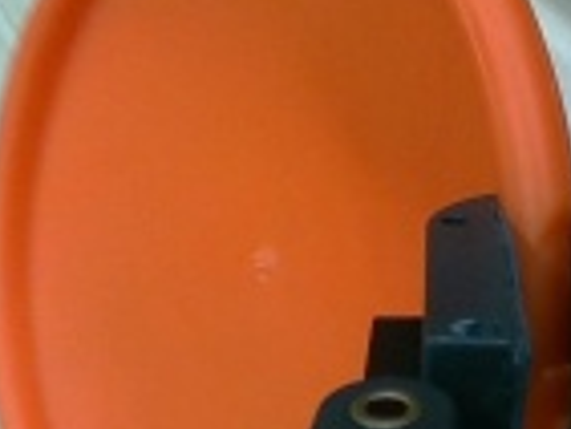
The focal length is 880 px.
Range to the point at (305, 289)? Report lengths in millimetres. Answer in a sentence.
From the lens, the point at (305, 289) is about 164 millimetres away.
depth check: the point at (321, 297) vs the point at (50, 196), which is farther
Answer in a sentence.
Between the point at (321, 297) and the point at (50, 196), the greater distance from the camera belongs to the point at (50, 196).
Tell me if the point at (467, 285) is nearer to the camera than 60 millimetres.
No.
